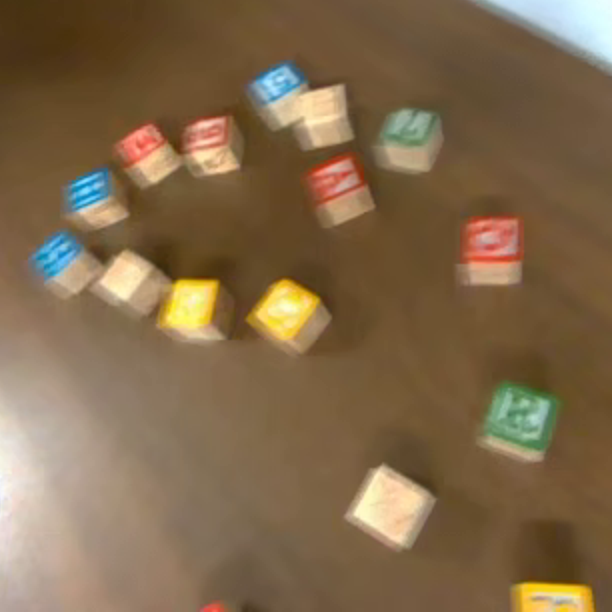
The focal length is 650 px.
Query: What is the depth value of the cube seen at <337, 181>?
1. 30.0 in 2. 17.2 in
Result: 2. 17.2 in
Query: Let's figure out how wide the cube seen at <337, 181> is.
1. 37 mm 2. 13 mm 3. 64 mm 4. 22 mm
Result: 1. 37 mm
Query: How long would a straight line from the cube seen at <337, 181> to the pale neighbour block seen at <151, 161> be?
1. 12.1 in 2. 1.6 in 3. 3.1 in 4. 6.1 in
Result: 4. 6.1 in
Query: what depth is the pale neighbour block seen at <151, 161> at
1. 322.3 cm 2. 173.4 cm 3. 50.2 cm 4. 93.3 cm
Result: 3. 50.2 cm
